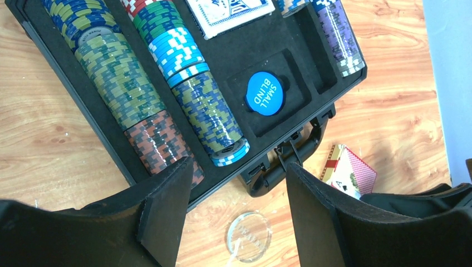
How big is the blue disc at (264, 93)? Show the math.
Actual size: about 5.0 cm
Edges: (261, 114), (269, 72)
Apparent size = sqrt((269 - 261)^2 + (114 - 72)^2) = 43 px
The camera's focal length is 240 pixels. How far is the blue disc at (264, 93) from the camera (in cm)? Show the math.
Depth = focal length * actual size / apparent size = 240 * 5.0 / 43 = 27.9 cm
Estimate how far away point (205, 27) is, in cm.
21.8
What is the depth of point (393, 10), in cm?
47.1
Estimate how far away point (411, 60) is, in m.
0.49
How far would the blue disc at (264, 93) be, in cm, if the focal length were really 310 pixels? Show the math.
Depth = focal length * actual size / apparent size = 310 * 5.0 / 43 = 36.0 cm
